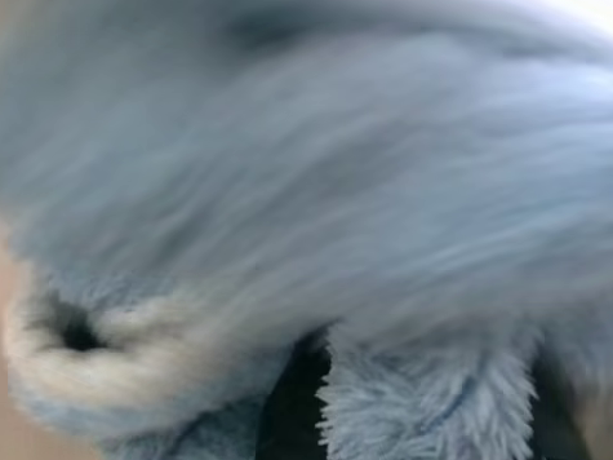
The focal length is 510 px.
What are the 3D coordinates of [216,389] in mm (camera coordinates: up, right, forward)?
(-23, -13, 72)

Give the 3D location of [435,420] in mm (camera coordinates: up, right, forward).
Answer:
(-23, 15, 59)

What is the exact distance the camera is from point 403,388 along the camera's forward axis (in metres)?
0.06

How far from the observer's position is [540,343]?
0.06m

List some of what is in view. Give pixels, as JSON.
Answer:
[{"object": "towel", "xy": [350, 224]}]

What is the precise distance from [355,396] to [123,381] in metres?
0.03

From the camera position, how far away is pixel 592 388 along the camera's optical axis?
0.228 feet

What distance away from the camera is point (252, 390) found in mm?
75

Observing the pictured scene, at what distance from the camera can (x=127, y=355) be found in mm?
69

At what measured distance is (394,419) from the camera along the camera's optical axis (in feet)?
0.20

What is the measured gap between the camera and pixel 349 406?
0.201 feet

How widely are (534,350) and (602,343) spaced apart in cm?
1.1

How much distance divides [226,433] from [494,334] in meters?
0.04

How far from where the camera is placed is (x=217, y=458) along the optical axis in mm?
80

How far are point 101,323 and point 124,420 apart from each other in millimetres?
14
